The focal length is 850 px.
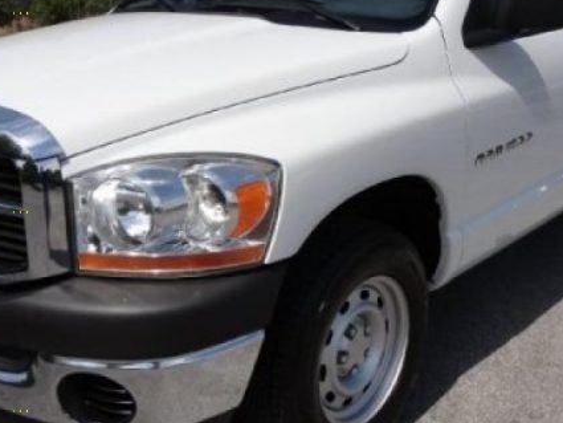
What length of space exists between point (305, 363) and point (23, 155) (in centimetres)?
98

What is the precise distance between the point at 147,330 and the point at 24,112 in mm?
673

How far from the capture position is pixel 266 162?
88.8 inches

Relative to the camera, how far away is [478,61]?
3115 mm

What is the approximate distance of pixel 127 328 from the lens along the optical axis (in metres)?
2.11

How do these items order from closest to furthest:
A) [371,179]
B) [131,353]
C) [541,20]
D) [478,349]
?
[131,353] < [371,179] < [541,20] < [478,349]

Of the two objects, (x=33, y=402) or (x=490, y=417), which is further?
(x=490, y=417)

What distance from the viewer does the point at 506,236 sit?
344 centimetres

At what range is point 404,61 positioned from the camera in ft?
9.29

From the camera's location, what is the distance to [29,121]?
219 centimetres

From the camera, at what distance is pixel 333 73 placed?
103 inches

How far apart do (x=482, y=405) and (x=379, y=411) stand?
1.75 feet

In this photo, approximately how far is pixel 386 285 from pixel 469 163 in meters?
0.58

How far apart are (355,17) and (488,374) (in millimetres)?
1514

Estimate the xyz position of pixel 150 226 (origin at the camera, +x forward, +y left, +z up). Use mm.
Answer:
(2163, 334, -36)

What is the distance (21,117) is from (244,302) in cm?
76

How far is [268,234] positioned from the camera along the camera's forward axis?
2254 millimetres

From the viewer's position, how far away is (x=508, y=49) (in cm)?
327

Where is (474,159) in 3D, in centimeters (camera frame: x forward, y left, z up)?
(306, -70, 19)

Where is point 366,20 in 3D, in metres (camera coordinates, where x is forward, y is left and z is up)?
(3.02, -0.31, 0.69)

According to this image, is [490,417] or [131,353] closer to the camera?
[131,353]

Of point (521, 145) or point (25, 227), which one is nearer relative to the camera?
point (25, 227)

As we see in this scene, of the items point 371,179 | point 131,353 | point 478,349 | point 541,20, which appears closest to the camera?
point 131,353
